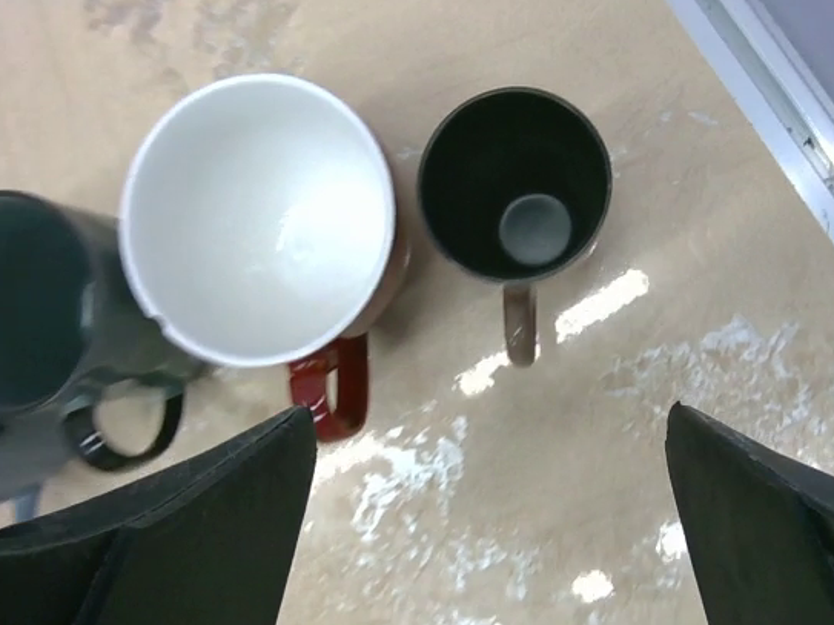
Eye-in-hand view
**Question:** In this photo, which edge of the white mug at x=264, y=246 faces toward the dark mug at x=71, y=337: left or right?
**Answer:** Left.

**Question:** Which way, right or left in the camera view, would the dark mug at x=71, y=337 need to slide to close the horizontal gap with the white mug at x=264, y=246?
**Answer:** Right.

